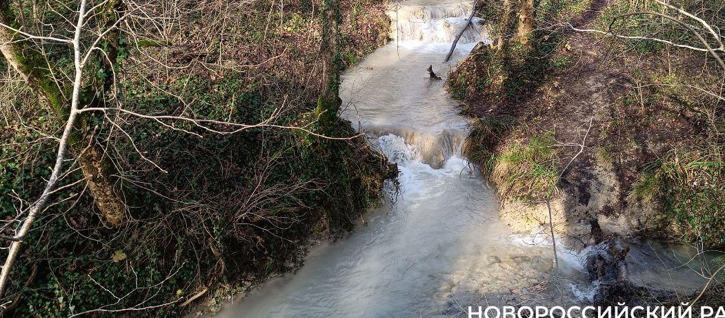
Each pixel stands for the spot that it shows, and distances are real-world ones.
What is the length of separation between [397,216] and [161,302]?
190 inches

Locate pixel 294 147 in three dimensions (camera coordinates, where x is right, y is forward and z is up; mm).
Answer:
(-1250, 10024, 220)

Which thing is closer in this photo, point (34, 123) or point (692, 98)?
point (34, 123)

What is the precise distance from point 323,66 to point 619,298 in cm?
647

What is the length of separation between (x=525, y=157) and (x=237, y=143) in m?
5.77

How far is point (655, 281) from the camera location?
845 cm

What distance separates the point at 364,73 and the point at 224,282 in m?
9.38

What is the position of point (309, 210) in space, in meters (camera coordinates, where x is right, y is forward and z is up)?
(-0.96, 9.84, -0.94)

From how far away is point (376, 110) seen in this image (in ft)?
45.6

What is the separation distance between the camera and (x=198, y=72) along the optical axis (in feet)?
36.8

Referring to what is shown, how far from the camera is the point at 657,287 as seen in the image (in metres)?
8.19

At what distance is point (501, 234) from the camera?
10.2 m

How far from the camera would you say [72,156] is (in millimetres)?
7471

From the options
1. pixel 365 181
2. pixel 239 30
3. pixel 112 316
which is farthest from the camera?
pixel 239 30

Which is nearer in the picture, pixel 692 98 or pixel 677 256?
pixel 677 256

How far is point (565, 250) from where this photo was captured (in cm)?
974

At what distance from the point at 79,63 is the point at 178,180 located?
478 cm

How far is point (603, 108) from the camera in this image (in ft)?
39.4

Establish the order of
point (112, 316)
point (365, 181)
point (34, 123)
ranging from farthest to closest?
point (365, 181)
point (34, 123)
point (112, 316)

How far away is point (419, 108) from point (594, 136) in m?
4.52

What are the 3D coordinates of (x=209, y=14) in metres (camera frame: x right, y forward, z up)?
(-3.13, 11.07, 2.97)

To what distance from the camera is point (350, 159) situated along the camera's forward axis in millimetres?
10495
